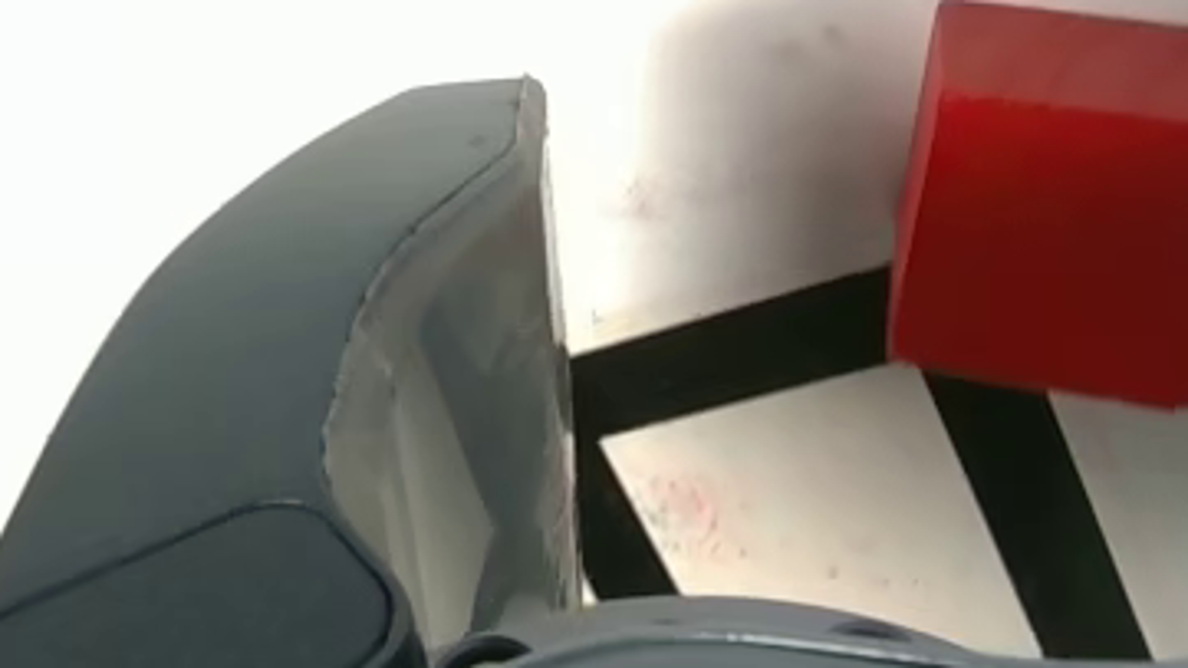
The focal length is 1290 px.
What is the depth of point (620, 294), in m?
0.230
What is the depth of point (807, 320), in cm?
22.1
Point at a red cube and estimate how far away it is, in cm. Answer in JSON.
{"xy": [1094, 159], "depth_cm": 15.5}
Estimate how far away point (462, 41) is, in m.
0.217
